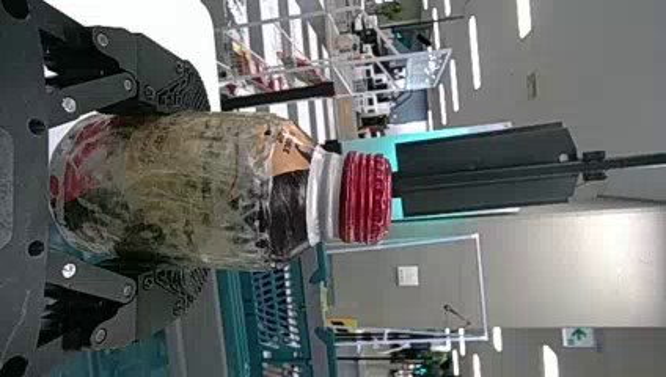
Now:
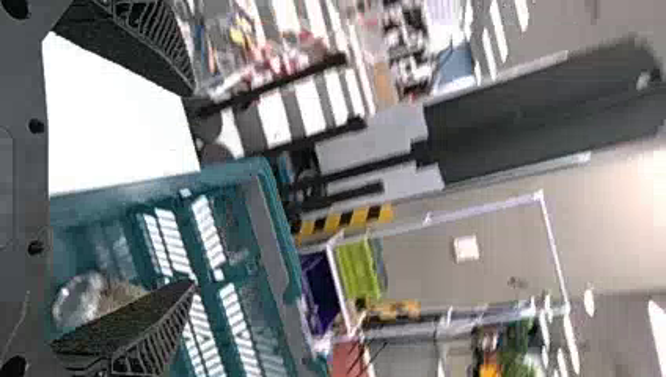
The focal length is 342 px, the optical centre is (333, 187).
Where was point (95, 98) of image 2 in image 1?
hidden
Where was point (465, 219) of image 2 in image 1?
[411, 248]
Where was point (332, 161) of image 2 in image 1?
hidden
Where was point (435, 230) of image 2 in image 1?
[383, 254]
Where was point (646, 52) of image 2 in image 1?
[568, 133]
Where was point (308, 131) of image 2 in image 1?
hidden
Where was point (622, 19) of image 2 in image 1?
[551, 102]
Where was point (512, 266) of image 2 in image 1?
[446, 294]
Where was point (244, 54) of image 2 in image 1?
[241, 66]
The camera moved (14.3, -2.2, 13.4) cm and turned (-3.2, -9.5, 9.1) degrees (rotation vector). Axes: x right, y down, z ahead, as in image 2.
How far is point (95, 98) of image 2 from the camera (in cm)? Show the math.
Same point in image 1: hidden, so can't triangulate
Depth by eye ≈ 50.9 cm
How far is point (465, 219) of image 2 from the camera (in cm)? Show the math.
Same point in image 1: (411, 248)
Lens distortion: small
Without the rotation = (411, 248) rotated by (3.2, 9.5, -9.1) degrees = (480, 213)
Parallax in x = 480 - 465 = 15 px
Pixels from centre = 480 - 333 = 147 px
Depth = (focal length × move right - pixels from centre × move ahead) / parallax = (342 × 14.3 - 147 × 13.4) / 15 = (4890.6 - 1969.8) / 15 = 2920.8 / 15 = 194.7 cm
